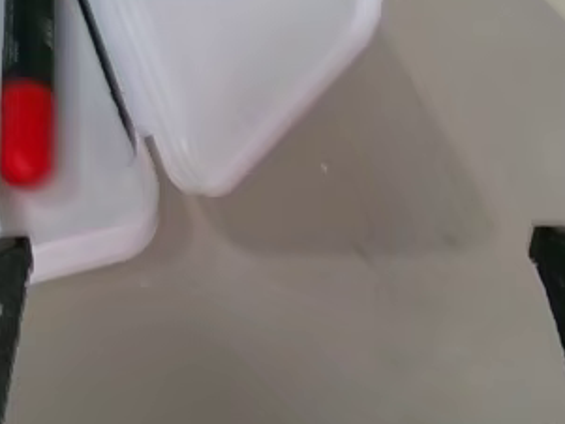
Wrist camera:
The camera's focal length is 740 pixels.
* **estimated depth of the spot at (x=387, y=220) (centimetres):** 25
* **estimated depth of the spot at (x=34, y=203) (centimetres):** 23
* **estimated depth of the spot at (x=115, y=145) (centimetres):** 25
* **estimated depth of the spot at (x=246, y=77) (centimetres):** 20
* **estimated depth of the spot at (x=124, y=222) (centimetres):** 23
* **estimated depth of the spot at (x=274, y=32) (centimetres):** 19
